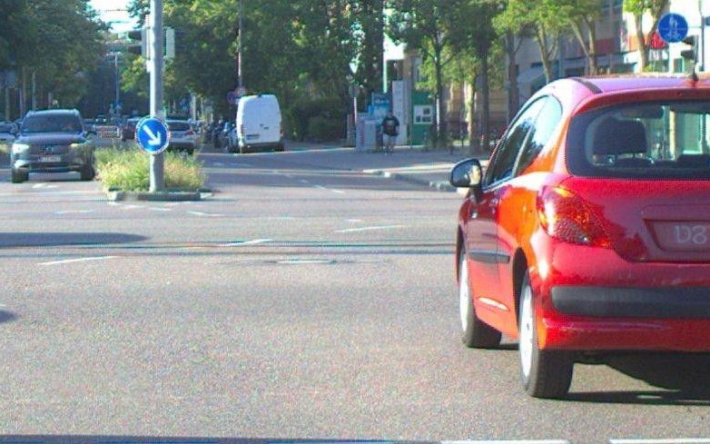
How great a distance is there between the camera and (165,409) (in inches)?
557

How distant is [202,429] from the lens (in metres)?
13.3

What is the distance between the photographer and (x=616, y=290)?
13.2 metres

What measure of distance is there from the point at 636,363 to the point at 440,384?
214cm

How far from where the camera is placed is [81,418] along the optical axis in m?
13.7

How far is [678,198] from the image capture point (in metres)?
13.3

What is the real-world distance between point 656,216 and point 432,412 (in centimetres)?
148

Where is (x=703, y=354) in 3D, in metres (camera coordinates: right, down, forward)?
(1.45, 0.55, 13.13)

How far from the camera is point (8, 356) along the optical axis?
16.8m

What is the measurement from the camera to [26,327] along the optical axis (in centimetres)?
1866

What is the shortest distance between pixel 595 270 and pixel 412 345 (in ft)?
13.1

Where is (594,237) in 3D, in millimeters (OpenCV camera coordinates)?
(1025, 66, 13414)

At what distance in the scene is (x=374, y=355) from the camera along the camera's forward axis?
54.5ft

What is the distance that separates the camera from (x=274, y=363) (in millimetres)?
16222

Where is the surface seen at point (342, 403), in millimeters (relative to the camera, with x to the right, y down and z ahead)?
(-57, 825, 14272)

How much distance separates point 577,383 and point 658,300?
0.66m

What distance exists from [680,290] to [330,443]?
1634 millimetres
